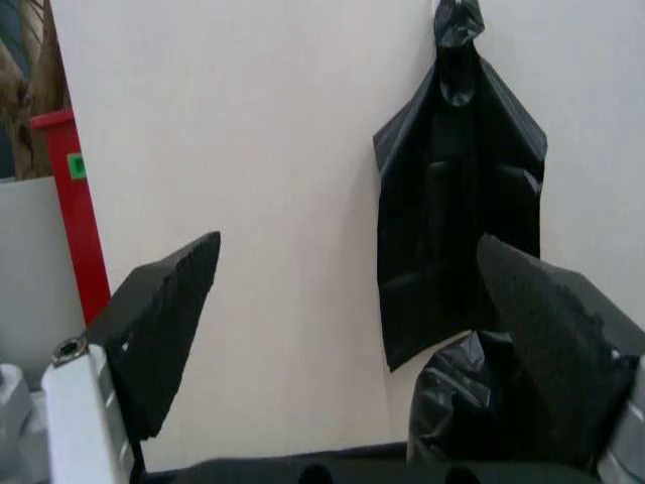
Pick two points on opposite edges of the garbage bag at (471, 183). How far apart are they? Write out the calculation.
True span ≈ 21.0 cm
Edge pixels: (381, 186), (541, 181)
Span in pixels = √((541 - 381)² + (186 - 181)²) = 160 px
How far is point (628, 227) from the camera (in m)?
0.56
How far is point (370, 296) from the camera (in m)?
0.58
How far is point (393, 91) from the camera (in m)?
0.52
